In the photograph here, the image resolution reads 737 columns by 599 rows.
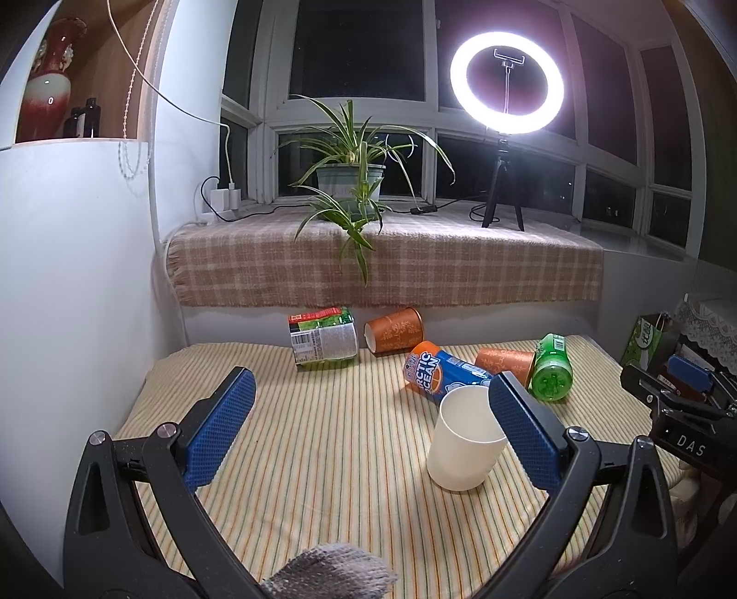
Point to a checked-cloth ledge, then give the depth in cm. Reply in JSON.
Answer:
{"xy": [392, 258], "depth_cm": 46.1}

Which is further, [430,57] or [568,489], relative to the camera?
[430,57]

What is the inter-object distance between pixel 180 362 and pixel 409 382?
1.243ft

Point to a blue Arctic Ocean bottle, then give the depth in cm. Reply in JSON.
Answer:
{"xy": [442, 373], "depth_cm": 33.2}

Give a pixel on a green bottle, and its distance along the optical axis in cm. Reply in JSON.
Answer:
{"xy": [551, 369], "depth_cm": 32.2}

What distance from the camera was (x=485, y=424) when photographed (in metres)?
0.25

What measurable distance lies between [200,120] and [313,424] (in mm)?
683

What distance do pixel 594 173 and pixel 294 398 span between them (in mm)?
1755

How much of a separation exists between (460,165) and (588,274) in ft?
2.72

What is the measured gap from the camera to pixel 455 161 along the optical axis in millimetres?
1119

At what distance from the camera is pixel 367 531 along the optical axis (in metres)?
0.19

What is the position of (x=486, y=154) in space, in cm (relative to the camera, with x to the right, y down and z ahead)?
(53.6, -62.9, 110.9)

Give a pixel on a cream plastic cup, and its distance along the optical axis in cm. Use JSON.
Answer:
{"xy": [463, 443], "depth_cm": 19.8}

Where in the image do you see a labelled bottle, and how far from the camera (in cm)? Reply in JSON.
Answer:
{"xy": [323, 339], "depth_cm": 39.4}

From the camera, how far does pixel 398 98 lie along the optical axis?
38.50 inches

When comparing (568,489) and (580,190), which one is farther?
(580,190)

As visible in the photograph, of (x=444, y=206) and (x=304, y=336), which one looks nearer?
(x=304, y=336)

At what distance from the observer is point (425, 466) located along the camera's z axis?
258 mm

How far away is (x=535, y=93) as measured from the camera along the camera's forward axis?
415mm

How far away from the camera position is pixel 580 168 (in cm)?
110.1

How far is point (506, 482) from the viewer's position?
0.743 feet

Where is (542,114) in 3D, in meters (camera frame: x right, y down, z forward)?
(0.365, -0.373, 0.427)
